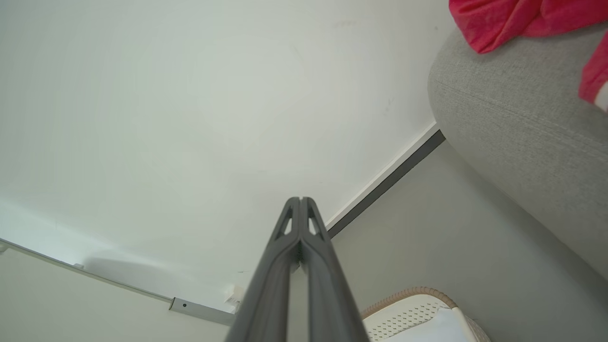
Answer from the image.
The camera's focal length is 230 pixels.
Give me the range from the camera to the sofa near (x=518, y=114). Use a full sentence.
The distance between the lens and the sofa near (x=518, y=114) is 20.7 centimetres.
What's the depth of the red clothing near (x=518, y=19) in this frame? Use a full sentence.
The depth at the red clothing near (x=518, y=19) is 19.3 centimetres.
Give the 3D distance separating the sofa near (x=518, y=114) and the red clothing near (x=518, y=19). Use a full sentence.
Between the sofa near (x=518, y=114) and the red clothing near (x=518, y=19), the distance is 8.5 centimetres.
